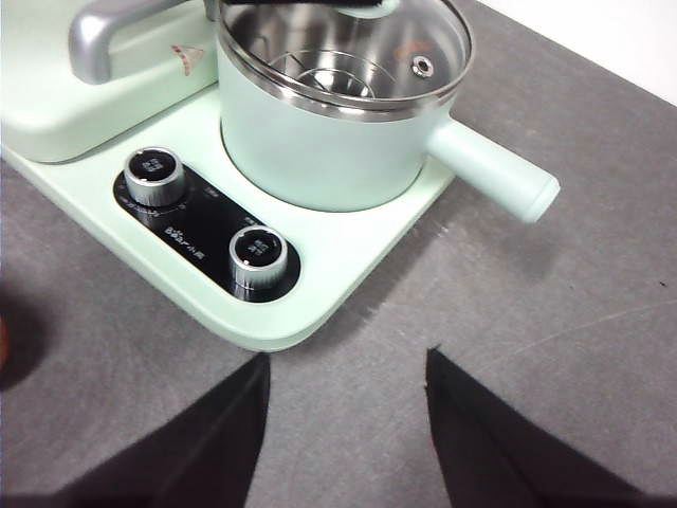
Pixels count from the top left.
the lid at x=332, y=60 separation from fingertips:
28.7 centimetres
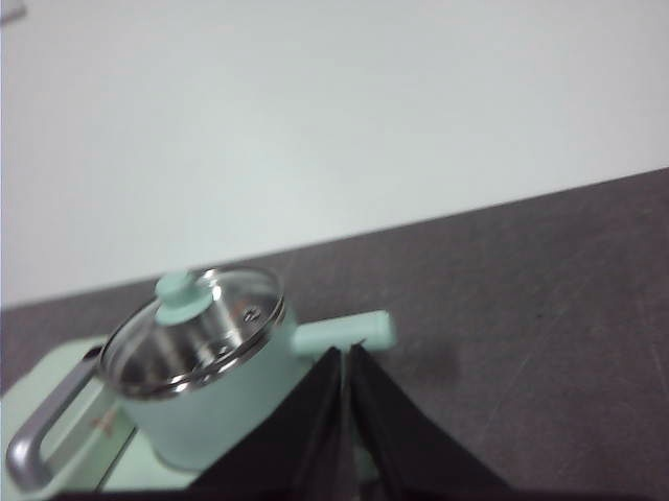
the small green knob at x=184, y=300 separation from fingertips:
28.5 centimetres
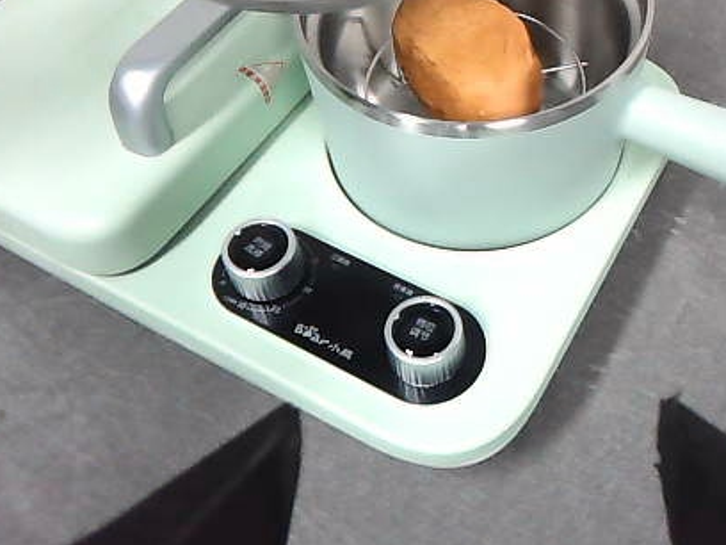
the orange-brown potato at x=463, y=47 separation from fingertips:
24.4 centimetres
